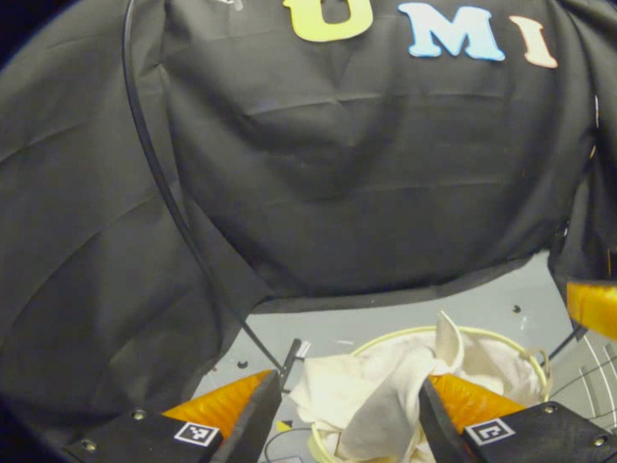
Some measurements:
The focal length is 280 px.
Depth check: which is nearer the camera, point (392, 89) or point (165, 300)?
point (392, 89)
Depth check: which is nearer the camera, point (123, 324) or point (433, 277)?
point (123, 324)
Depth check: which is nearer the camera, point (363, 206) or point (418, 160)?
point (418, 160)
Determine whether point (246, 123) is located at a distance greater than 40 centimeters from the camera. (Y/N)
Y.
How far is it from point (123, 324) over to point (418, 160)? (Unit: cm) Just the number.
109.6
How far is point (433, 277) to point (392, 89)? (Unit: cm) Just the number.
82.7
